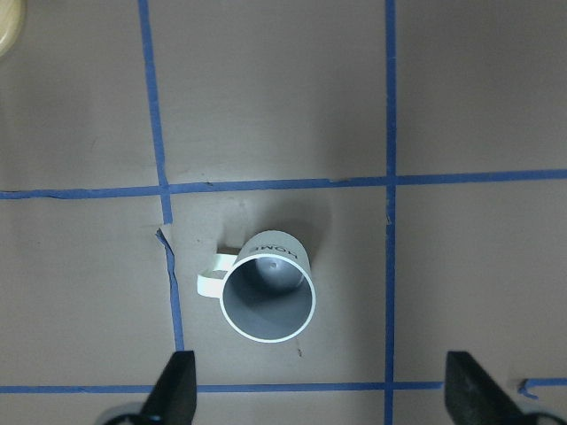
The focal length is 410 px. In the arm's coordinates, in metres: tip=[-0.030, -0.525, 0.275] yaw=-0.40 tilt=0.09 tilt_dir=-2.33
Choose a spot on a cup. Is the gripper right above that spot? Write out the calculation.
Cup: at (262, 287)
Going straight down, the gripper lands at: (306, 217)
Offset right in the image ≈ -0.048 m
Offset up in the image ≈ -0.078 m
Image right, in the arm's axes = (cos(yaw), sin(yaw)) = (cos(-0.40), sin(-0.40)) = (0.921, -0.389)
Image up, in the arm's axes = (-sin(yaw), cos(yaw)) = (0.389, 0.921)
Move = offset right × image right + offset up × image up = -0.048 × (0.921, -0.389) + (-0.078) × (0.389, 0.921) = (-0.075, -0.053) m
Target = tip + move = (-0.030, -0.525) + (-0.075, -0.053) = (-0.105, -0.578) m
Length of the move = √((-0.075)² + (-0.053)²) = 0.092 m
Lined up (within 0.02 m)? 0.092 ≥ 0.02, so no
